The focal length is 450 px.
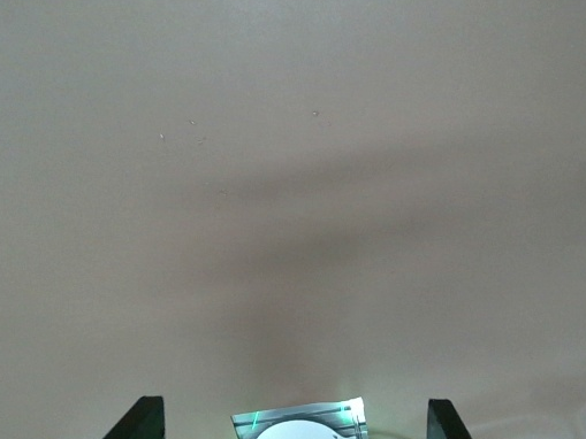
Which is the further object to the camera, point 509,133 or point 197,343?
point 197,343

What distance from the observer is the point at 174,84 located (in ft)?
1.621

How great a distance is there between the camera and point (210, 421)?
2.186 feet

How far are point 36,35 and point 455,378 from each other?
2.183 ft

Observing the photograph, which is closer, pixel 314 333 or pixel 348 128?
pixel 348 128

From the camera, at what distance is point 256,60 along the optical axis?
481 mm

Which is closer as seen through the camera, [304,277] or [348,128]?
[348,128]

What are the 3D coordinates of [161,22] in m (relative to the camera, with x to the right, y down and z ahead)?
(-0.133, -0.201, 0.473)

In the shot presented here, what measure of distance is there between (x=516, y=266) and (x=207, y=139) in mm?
413

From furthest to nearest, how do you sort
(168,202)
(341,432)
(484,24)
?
(341,432) > (168,202) > (484,24)

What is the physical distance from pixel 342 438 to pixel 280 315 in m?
0.224

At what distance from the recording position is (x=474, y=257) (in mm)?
551

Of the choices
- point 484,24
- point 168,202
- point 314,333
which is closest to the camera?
point 484,24

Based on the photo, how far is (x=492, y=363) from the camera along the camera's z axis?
0.609 metres

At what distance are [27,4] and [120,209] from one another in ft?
0.738

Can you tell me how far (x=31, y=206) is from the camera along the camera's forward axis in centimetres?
55.3

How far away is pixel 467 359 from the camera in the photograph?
1.994ft

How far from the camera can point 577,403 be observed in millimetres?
629

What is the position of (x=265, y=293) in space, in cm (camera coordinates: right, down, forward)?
(-3.5, 9.7, 58.2)

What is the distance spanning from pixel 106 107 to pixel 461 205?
0.419 m

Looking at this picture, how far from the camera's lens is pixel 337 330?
0.599m

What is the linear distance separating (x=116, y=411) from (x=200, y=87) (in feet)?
1.605

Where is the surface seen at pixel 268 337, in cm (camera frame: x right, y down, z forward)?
(-3.3, 16.2, 60.7)
